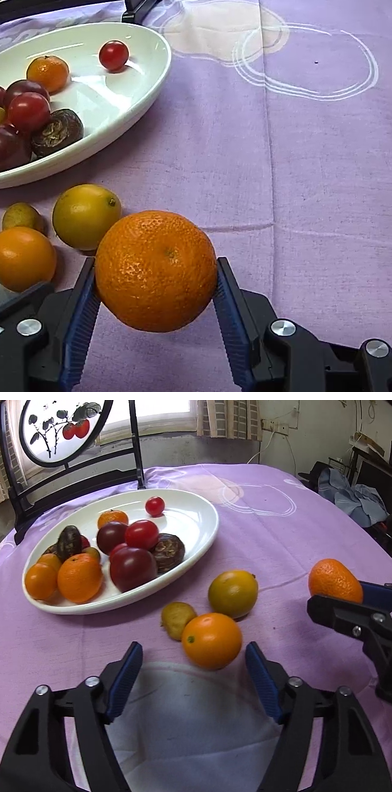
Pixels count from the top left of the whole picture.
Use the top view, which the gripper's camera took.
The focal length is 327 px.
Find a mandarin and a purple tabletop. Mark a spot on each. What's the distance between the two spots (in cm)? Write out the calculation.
Mandarin: pixel (156, 269), depth ≈ 10.0 cm
Purple tabletop: pixel (340, 168), depth ≈ 19.1 cm
Difference in the image plane ≈ 12.7 cm
Depth difference = 19.1 - 10.0 = 9.1 cm
Straight-line distance = √(difference in the image plane² + depth difference²) = √(12.7² + 9.1²) = 15.6 cm
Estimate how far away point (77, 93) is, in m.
0.295
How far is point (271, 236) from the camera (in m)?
0.173
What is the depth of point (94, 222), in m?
0.167
